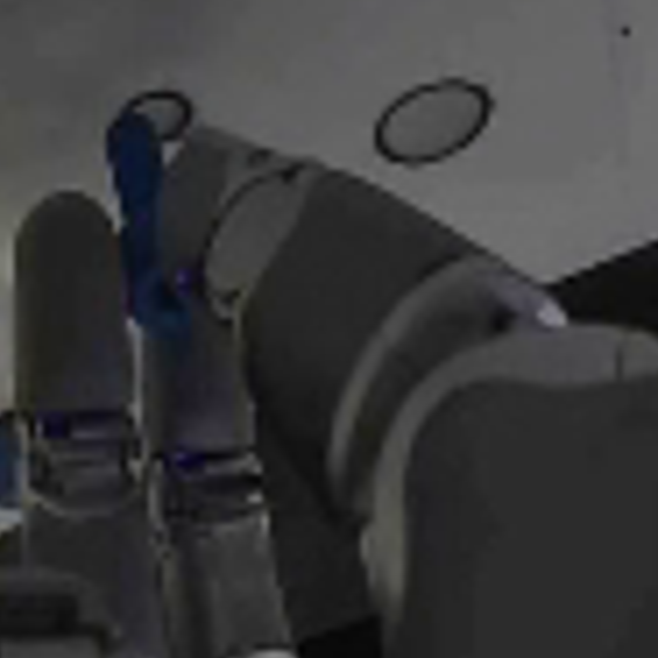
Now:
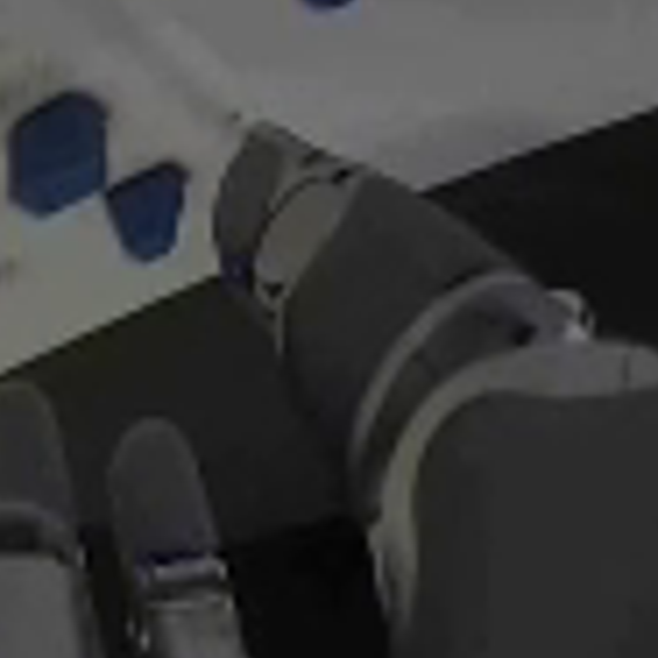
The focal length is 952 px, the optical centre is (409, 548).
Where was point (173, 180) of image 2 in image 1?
[26, 421]
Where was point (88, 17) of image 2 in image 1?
out of view
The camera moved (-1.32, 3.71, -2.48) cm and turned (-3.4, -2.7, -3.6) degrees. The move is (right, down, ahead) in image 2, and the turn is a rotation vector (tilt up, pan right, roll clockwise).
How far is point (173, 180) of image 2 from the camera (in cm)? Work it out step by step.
Match in image 1: (26, 421)
Lens distortion: too large to triangulate
Estimated depth: about 25.3 cm
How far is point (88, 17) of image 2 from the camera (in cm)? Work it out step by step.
Match in image 1: out of view, so can't triangulate
Estimated depth: about 19.4 cm
